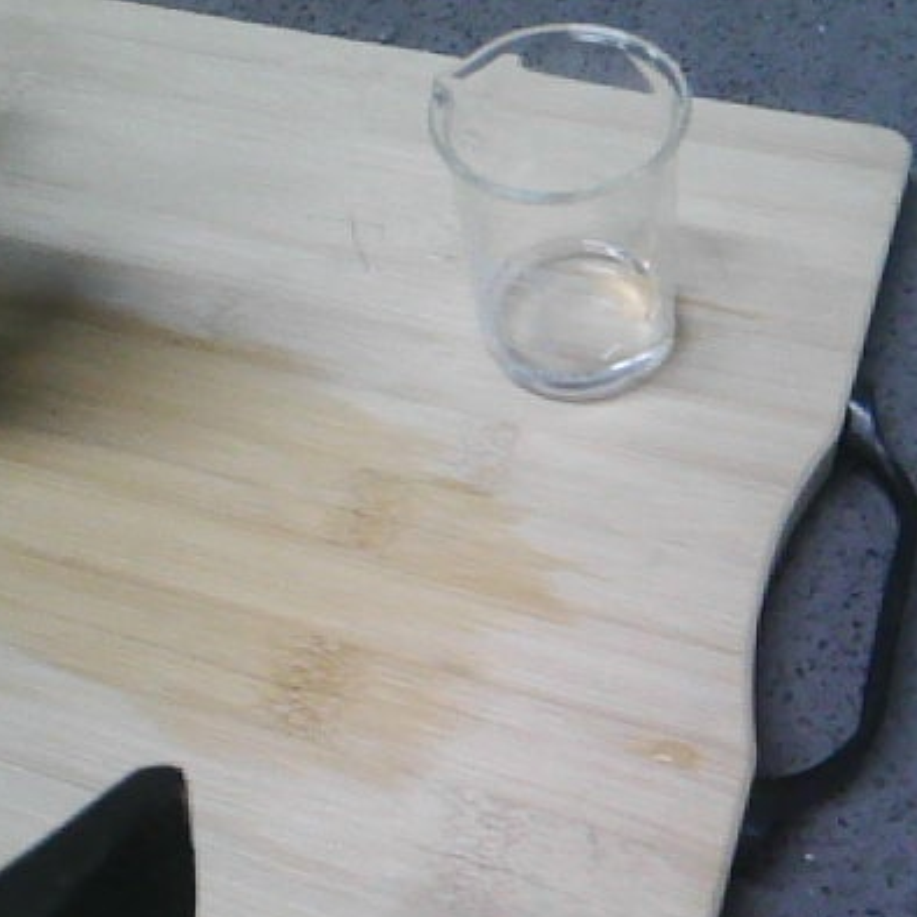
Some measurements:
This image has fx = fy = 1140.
The remaining forward travel before the fingers are even with the black handle @ (778,799) is 7cm.
To be in line with the black handle @ (778,799), the fingertips should slide 4cm right.
